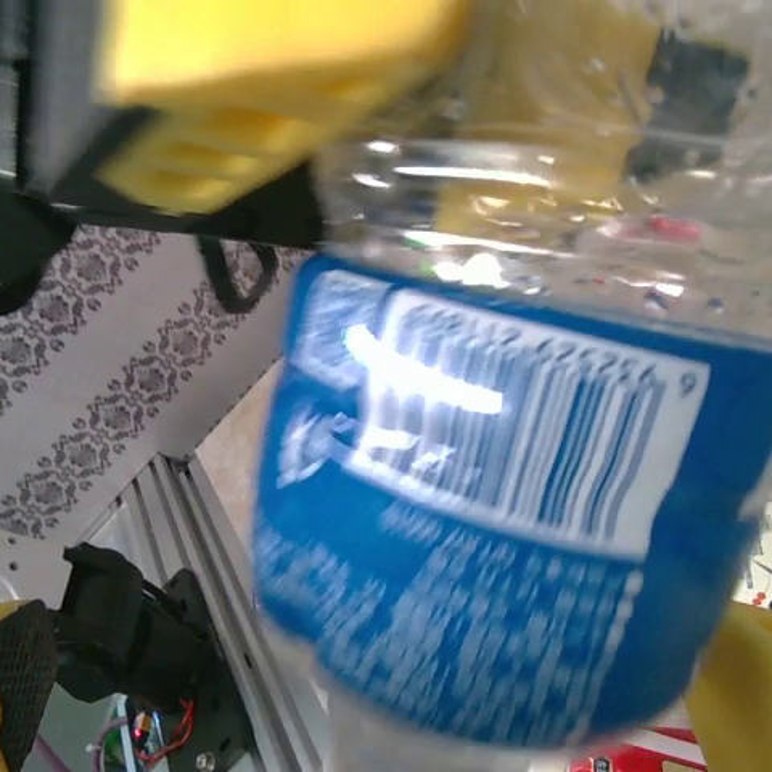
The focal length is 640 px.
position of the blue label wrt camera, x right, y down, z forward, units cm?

(1.4, 0.9, 5.8)

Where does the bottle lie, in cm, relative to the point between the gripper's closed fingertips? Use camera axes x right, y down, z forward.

(1.6, -3.6, -3.7)

